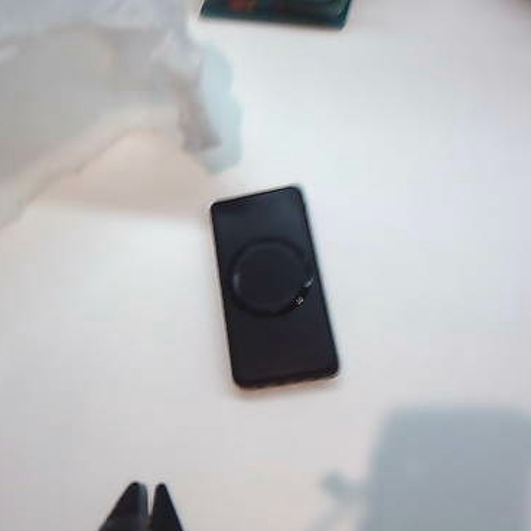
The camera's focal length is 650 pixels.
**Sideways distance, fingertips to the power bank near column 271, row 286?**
right 4.6 cm

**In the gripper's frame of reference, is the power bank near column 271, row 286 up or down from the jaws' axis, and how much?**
down 17.8 cm

